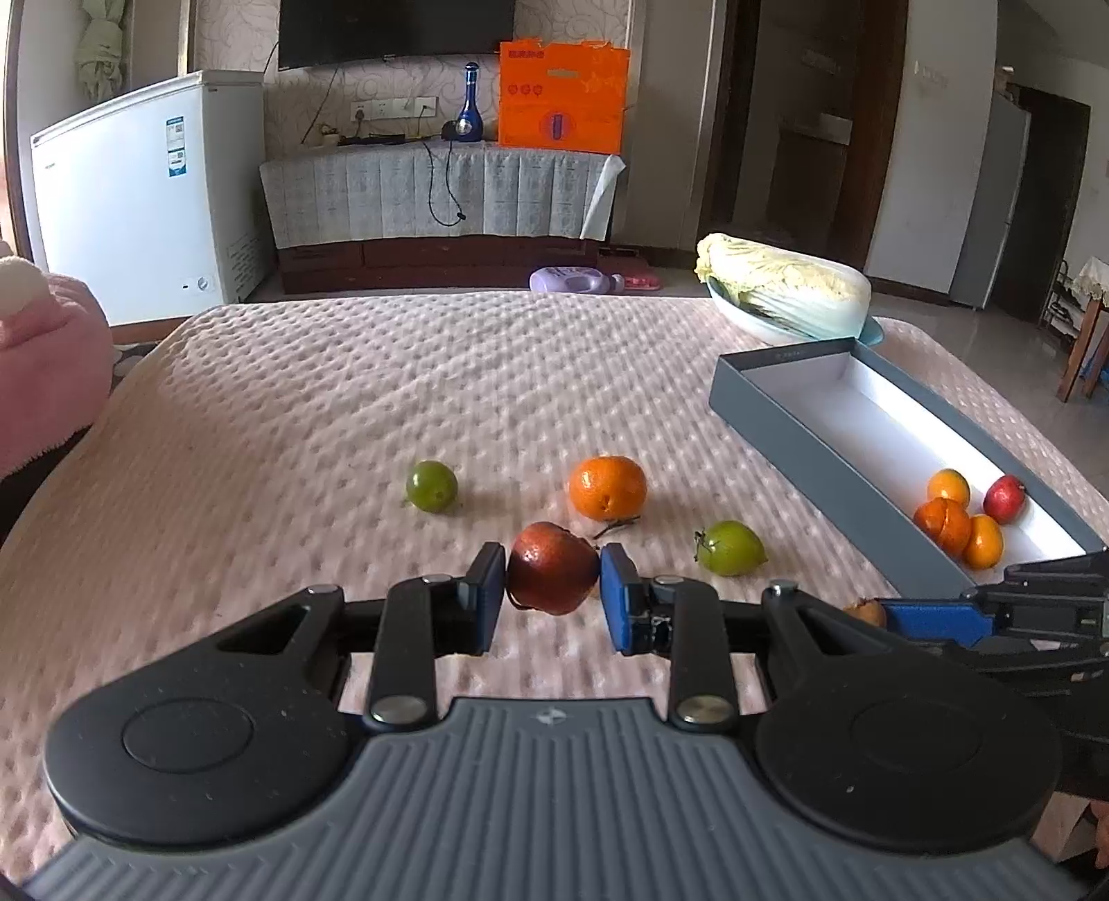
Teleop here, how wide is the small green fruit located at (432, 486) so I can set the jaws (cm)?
About 2.8 cm.
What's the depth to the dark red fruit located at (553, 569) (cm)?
It's roughly 15.4 cm from the lens.
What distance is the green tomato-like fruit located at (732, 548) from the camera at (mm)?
The depth is 237 mm.
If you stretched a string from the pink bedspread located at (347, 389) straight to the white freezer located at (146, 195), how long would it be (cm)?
My estimate is 158.8 cm.
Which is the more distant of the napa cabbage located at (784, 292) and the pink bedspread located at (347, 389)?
Probably the napa cabbage.
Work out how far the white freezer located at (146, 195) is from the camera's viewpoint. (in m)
1.146 m.
